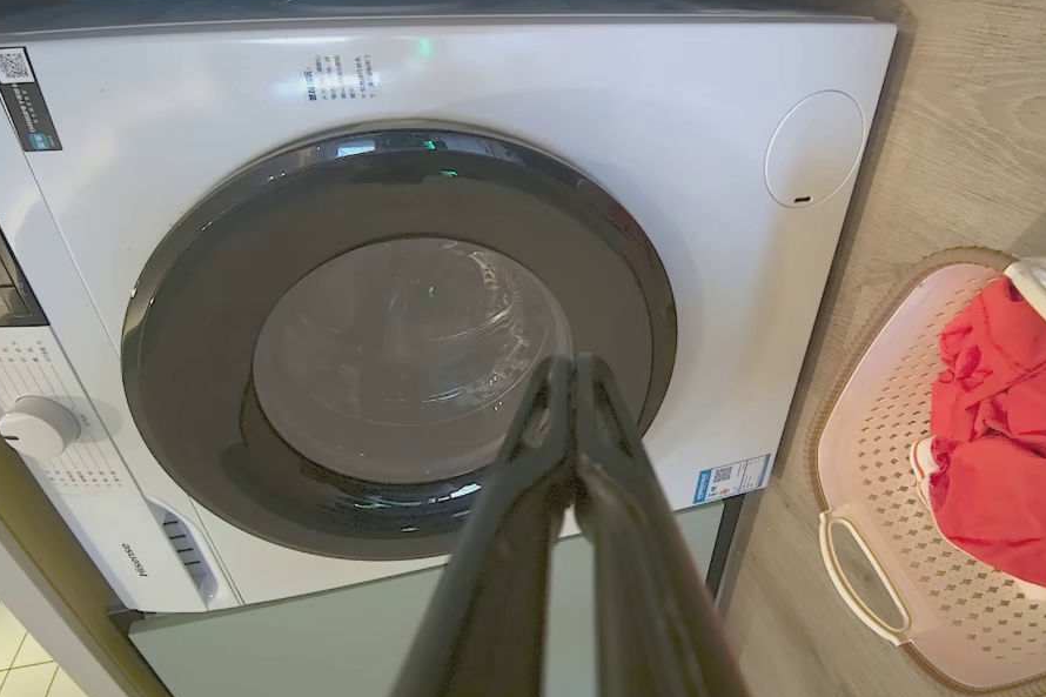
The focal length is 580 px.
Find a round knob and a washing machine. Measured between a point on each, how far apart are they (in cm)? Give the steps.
Round knob: at (39, 423), depth ≈ 46.1 cm
Washing machine: at (259, 215), depth ≈ 40.8 cm
Offset in the image plane ≈ 26.9 cm
Depth offset = 46.1 - 40.8 = 5.3 cm
Straight-line distance = sqrt(offset in the image plane^2 + depth offset^2) = sqrt(26.9^2 + 5.3^2) = 27.4 cm
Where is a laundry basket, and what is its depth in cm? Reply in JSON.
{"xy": [1011, 647], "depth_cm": 39.6}
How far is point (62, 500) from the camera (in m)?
0.525
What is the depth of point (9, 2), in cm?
40.3
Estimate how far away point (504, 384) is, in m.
0.613
